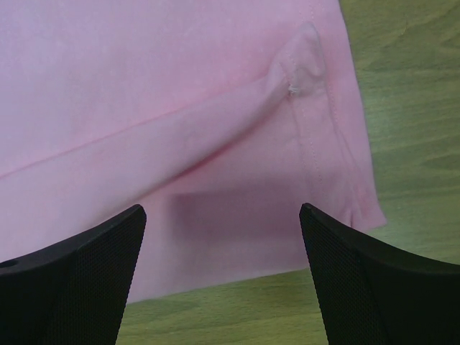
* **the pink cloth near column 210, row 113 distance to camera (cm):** 17
